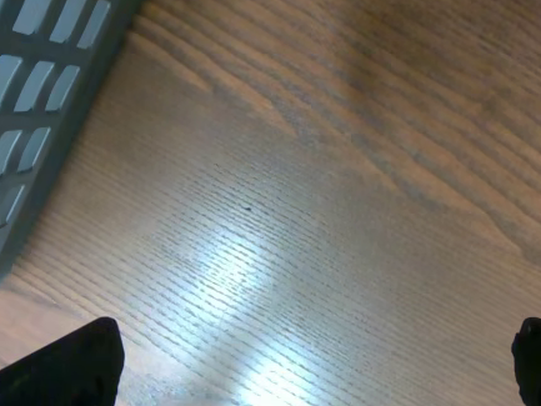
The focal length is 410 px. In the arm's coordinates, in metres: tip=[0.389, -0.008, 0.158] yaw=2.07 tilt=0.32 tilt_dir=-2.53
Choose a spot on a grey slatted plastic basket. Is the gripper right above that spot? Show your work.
Grey slatted plastic basket: pixel (18, 31)
Going straight down, the gripper lands at: (322, 216)
Gap right in the image: about -0.114 m
Gap up in the image: about 0.087 m
Image right, in the arm's axes = (cos(yaw), sin(yaw)) = (cos(2.07), sin(2.07)) = (-0.479, 0.878)
Image up, in the arm's axes = (-sin(yaw), cos(yaw)) = (-0.878, -0.479)
Move = gap right * image right + gap up * image up = -0.114 * (-0.479, 0.878) + 0.087 * (-0.878, -0.479) = (-0.022, -0.142) m
New position = tip + move = (0.389, -0.008) + (-0.022, -0.142) = (0.367, -0.150) m
Distance to move = sqrt((-0.022)^2 + (-0.142)^2) = 0.144 m
Lined up (within 0.02 m)? 0.144 >= 0.02, so no
